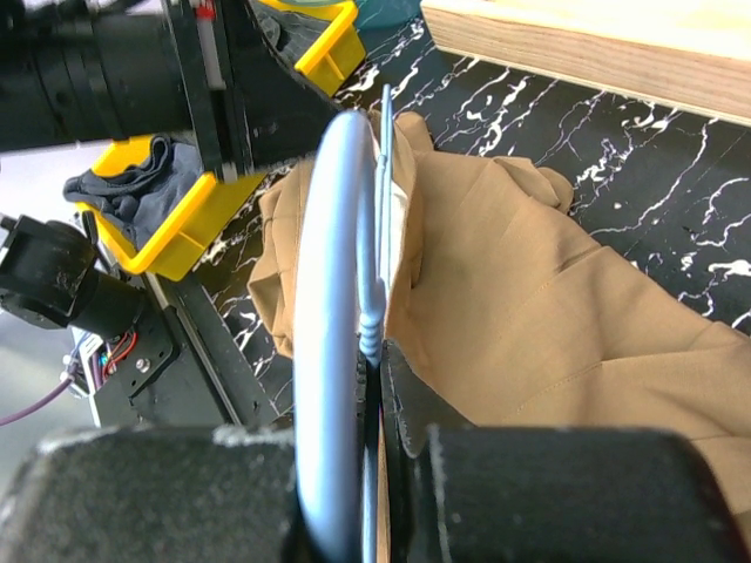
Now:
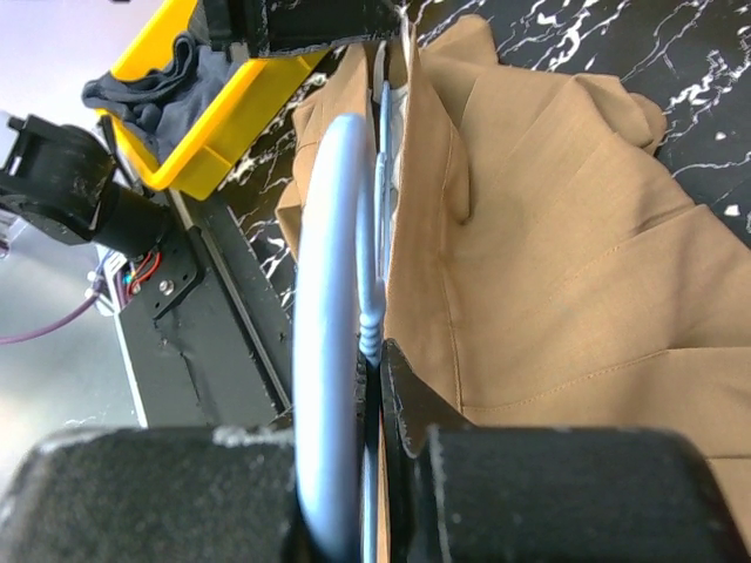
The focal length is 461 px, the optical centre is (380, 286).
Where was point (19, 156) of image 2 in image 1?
[6, 248]
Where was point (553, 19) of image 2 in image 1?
[479, 115]
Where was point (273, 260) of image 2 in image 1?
[246, 333]
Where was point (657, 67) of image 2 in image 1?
[564, 152]
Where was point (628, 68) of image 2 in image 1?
[541, 153]
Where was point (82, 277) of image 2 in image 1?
[57, 361]
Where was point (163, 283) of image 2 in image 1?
[140, 361]
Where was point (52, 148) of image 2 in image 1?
[39, 245]
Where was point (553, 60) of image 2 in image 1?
[481, 148]
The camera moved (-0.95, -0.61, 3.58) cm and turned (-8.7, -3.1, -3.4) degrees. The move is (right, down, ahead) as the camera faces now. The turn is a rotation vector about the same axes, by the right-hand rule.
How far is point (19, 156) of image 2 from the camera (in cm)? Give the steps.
Match in image 1: (6, 248)
Lens distortion: small
Corrected for the turn = (6, 248) rotated by (8.7, 3.1, 3.4) degrees = (41, 158)
Parallax in x = 41 − 19 = 22 px
Pixels from centre = 41 − 380 = -339 px
Depth = (focal length × move right − pixels from centre × move ahead) ÷ parallax = (461 × (-0.95) − (-339) × 3.58) ÷ 22 = (-437.95 − (-1213.62)) ÷ 22 = 775.67 ÷ 22 = 35.3 cm
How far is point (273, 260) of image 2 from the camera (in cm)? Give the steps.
Match in image 1: (246, 333)
Lens distortion: small
Corrected for the turn = (246, 333) rotated by (8.7, 3.1, 3.4) degrees = (273, 256)
Parallax in y = 256 − 260 = -4 px, too small to triangulate
Estimated depth ≈ 40.0 cm
